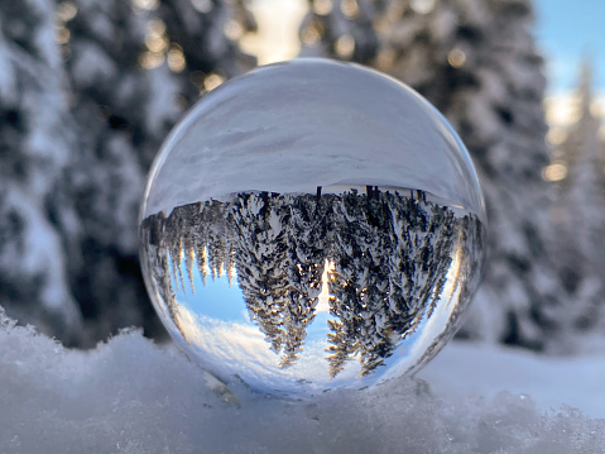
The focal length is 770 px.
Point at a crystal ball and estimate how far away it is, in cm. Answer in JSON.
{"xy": [311, 230], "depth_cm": 17.3}
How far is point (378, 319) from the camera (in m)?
0.178
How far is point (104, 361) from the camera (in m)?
0.187
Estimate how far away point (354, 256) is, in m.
0.174
